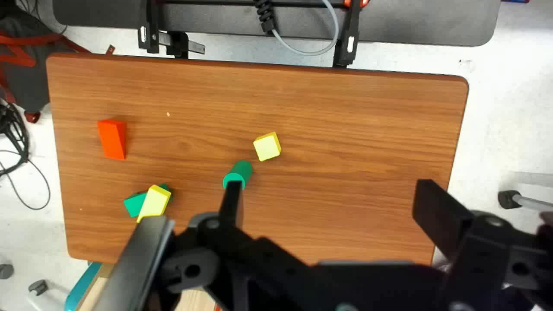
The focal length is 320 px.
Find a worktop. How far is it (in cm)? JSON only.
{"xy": [354, 125], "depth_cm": 43.4}
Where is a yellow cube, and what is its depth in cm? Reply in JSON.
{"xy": [267, 146], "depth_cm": 42.7}
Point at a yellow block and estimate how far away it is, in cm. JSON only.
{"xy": [156, 201], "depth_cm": 45.9}
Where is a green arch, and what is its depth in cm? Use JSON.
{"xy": [135, 203], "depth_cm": 48.0}
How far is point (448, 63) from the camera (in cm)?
104.5
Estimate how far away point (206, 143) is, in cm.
46.9
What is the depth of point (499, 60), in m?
1.019
